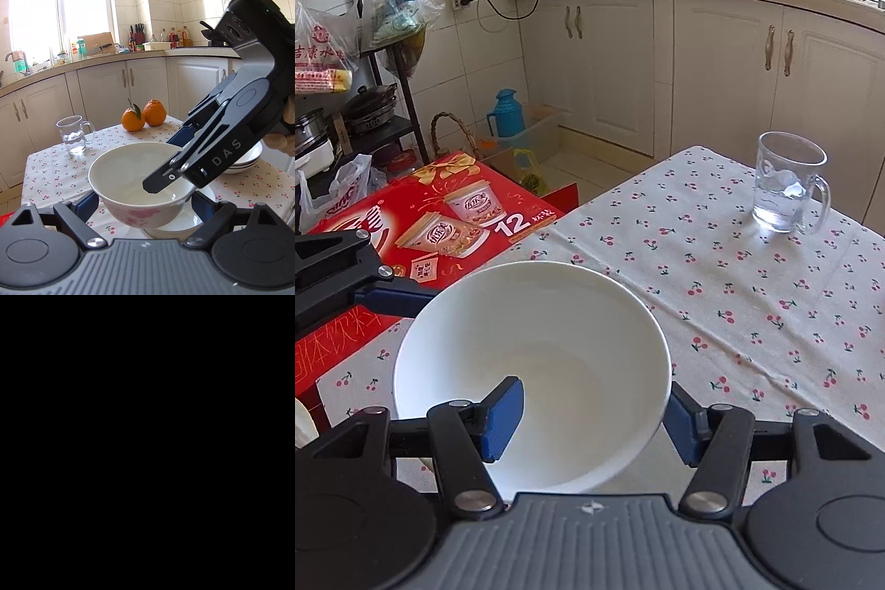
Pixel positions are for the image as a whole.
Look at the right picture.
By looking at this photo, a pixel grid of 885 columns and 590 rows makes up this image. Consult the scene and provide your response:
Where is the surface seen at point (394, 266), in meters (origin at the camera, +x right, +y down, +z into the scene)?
(-0.252, -0.038, 0.461)

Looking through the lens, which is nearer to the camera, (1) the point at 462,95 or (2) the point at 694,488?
(2) the point at 694,488

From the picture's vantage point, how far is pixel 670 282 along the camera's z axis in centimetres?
37.1

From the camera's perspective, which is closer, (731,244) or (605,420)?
(605,420)

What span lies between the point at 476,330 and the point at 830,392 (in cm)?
28.0

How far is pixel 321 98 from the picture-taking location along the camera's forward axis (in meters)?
1.076

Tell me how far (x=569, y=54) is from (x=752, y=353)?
158.6 centimetres

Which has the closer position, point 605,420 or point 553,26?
point 605,420

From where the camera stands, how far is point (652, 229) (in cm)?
42.7

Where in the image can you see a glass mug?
(787, 189)

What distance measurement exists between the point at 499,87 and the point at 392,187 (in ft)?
4.391

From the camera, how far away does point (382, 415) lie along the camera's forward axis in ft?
0.278

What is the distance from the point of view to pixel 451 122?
1.555 meters

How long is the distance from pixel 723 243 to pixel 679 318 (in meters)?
0.122

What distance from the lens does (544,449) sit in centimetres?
15.0

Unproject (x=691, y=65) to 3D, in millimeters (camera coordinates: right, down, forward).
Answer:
(333, -763, 1112)

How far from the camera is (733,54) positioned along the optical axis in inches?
38.52

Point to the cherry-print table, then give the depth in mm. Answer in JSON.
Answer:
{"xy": [763, 303], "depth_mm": 345}

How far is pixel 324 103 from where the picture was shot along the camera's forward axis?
109.1 centimetres
